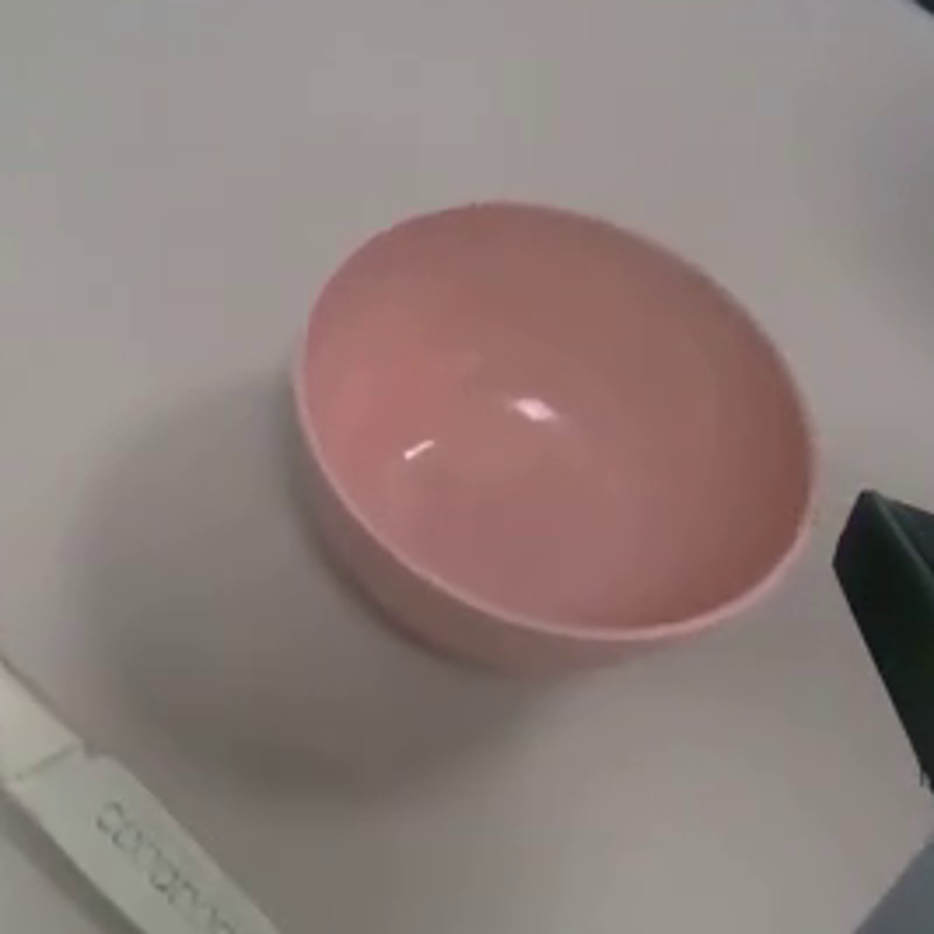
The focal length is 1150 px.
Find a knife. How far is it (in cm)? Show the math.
Pixel: (75, 806)
Edge pixels: (109, 904), (183, 834)
Size in pixels = √((183 - 109)² + (904 - 834)²) = 102 px
Actual size ≈ 2.5 cm
Depth = focal length · actual size / size in pixels = 1150 · 2.5 / 102 = 28.2 cm
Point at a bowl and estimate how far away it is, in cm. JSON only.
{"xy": [547, 425], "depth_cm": 38.2}
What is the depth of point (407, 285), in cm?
35.1
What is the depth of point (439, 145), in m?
0.489
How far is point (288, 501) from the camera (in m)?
0.374
